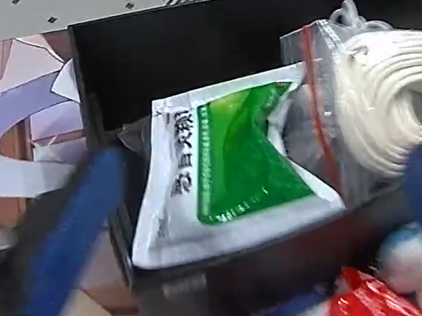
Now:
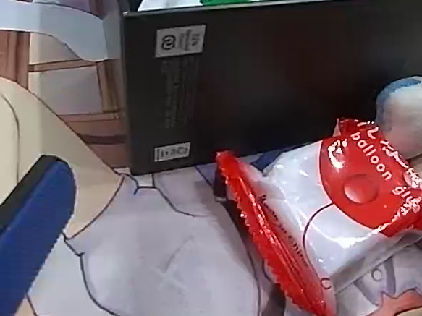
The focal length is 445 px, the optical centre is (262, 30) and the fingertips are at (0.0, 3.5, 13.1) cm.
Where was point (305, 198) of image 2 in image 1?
out of view
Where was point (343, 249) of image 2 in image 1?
out of view
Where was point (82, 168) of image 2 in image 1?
out of view
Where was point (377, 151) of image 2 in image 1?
[380, 305]
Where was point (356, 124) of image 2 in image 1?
[360, 277]
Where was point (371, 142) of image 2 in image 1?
[374, 297]
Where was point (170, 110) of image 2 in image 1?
[185, 306]
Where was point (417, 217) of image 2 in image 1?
out of view
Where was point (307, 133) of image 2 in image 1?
[316, 278]
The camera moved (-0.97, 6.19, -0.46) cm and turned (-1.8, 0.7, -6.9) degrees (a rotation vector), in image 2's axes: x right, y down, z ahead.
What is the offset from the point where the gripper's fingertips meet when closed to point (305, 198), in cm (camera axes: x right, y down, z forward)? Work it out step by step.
Match in image 1: out of view, so can't triangulate
Depth ~ 13.2 cm
Right of the camera ~ 1.3 cm
Down from the camera ~ 5.3 cm
From the fingertips = (right, down, depth) - fingertips = (1.3, 5.3, 13.2) - (0.0, 3.5, 13.1) = (1.3, 1.8, 0.1) cm
Between the fingers? maybe
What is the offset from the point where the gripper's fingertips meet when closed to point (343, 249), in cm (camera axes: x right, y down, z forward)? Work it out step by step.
Match in image 1: out of view, so can't triangulate
Depth ~ 12.1 cm
Right of the camera ~ 2.4 cm
Down from the camera ~ 6.6 cm
From the fingertips = (right, down, depth) - fingertips = (2.4, 6.6, 12.1) - (0.0, 3.5, 13.1) = (2.4, 3.1, -1.0) cm
Between the fingers? no
